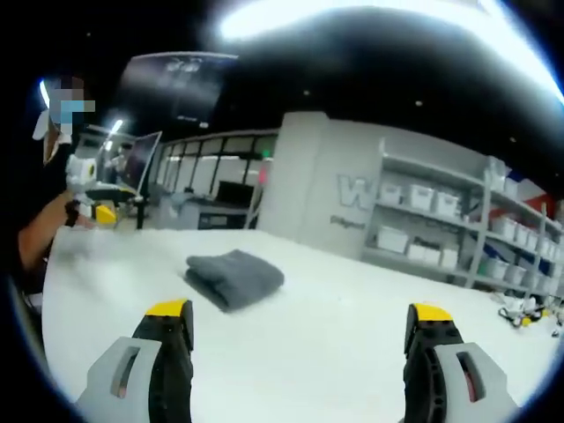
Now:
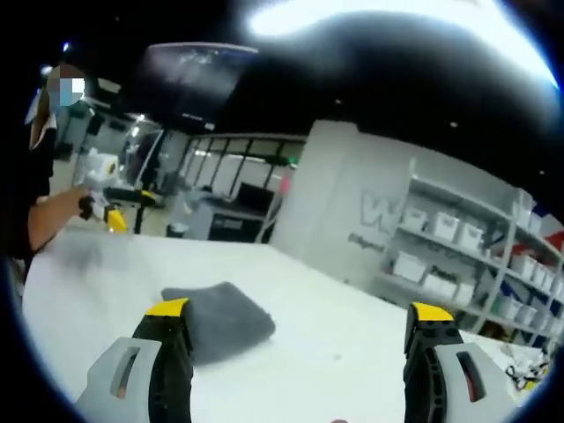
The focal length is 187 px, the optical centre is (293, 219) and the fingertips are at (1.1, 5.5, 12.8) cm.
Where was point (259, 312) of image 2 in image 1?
[270, 268]
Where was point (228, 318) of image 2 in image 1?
[243, 275]
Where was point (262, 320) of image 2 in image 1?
[273, 273]
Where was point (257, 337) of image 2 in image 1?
[270, 288]
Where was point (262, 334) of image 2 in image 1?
[274, 285]
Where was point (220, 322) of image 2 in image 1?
[236, 278]
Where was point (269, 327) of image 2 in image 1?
[279, 279]
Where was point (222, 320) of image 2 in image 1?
[238, 276]
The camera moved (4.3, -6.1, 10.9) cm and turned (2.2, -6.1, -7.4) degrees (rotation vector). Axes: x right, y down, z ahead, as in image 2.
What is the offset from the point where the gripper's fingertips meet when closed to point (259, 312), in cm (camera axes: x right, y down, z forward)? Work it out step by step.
In image 1: (270, 268)
Lens distortion: too large to triangulate
Estimated depth ≈ 34.6 cm
Right of the camera ≈ -7.0 cm
Down from the camera ≈ 19.0 cm
Offset = (right, down, depth) - fingertips = (-7.0, 19.0, 34.6) - (1.1, 5.5, 12.8) = (-8.1, 13.5, 21.8) cm
Between the fingers? no
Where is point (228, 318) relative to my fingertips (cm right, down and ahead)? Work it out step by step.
In image 1: (243, 275)
Lens distortion: too large to triangulate
Estimated depth ≈ 29.8 cm
Right of the camera ≈ -12.1 cm
Down from the camera ≈ 18.4 cm
Offset = (right, down, depth) - fingertips = (-12.1, 18.4, 29.8) - (1.1, 5.5, 12.8) = (-13.2, 12.9, 17.0) cm
Between the fingers? no
